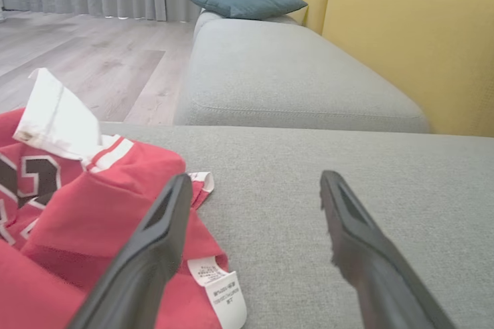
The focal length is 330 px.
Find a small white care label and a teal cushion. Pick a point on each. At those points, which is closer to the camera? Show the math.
Small white care label: at (217, 293), depth ≈ 20.5 cm
Teal cushion: at (248, 1), depth ≈ 162.4 cm
Compare the depths: 20.5 < 162.4
Closer: small white care label
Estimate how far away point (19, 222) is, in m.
0.200
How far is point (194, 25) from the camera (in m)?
3.379
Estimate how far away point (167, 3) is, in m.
3.473
